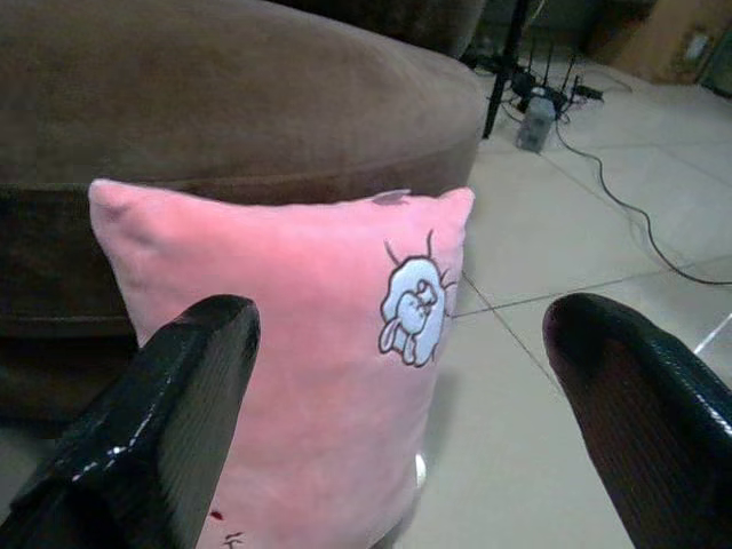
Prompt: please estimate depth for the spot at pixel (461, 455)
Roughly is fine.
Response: The camera sees the spot at pixel (461, 455) at a depth of 60cm.

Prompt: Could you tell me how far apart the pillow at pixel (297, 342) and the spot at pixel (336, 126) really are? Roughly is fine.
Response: The 3D distance between the pillow at pixel (297, 342) and the spot at pixel (336, 126) comes to 18cm.

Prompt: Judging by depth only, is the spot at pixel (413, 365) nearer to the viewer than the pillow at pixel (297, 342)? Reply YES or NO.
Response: NO.

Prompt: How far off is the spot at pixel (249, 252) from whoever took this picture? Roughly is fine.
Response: Relative to the camera, the spot at pixel (249, 252) sits at a depth of 28cm.

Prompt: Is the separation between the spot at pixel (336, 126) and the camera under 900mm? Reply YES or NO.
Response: YES.

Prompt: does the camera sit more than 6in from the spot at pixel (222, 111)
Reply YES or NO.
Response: YES.

